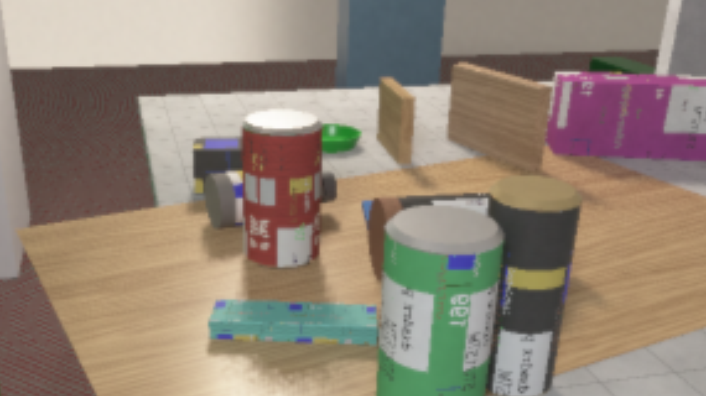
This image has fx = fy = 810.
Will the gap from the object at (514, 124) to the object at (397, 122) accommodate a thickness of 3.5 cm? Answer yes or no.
yes

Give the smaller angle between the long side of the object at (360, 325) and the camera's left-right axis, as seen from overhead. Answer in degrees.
0

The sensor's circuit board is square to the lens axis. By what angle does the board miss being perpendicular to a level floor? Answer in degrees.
20

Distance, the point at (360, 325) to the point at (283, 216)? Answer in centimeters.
13.5

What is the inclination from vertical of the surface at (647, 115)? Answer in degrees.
0

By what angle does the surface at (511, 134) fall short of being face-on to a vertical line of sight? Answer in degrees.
90

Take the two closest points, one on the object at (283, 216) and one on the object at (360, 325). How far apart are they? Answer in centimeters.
8.1

